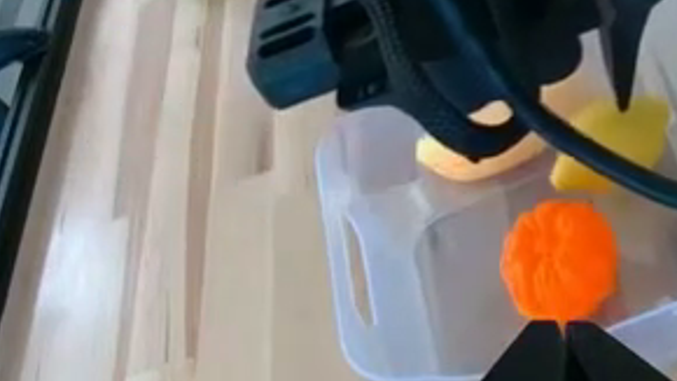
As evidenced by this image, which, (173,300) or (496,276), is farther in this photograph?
(173,300)

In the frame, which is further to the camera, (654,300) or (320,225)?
(320,225)

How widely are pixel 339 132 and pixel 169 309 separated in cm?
13.6

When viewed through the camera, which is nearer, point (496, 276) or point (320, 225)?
point (496, 276)

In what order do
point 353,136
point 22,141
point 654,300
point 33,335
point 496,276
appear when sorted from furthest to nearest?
point 22,141 → point 33,335 → point 353,136 → point 496,276 → point 654,300

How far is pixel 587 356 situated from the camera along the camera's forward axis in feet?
0.28

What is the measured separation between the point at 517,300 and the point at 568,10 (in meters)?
0.15

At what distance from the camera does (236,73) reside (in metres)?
0.55

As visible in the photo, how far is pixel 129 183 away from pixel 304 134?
12.5 centimetres

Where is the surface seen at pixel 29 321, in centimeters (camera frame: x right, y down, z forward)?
(-17.8, 7.8, 49.2)

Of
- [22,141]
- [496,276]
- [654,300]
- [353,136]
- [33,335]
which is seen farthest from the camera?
[22,141]

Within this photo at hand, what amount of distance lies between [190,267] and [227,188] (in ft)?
0.18

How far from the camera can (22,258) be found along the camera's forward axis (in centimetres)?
53.1

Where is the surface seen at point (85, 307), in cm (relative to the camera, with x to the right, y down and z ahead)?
(-14.3, 6.9, 47.6)

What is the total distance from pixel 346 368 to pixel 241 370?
0.06m

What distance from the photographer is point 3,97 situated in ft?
2.16

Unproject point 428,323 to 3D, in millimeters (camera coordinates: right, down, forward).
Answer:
(43, 63, 354)

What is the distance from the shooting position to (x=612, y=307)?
316 millimetres

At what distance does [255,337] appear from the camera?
40.2 centimetres

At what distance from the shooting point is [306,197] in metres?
0.45

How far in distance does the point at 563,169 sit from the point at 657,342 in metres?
0.10

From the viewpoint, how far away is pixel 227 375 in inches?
15.55

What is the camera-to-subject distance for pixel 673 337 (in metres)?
0.27
